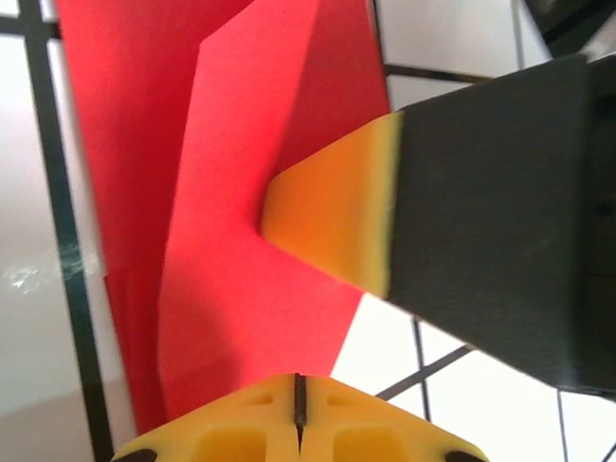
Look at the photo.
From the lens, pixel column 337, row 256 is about 3.5 in away.
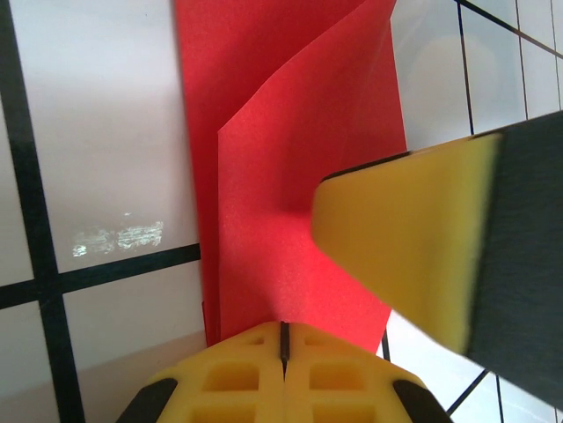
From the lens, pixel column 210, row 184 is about 3.4 in away.
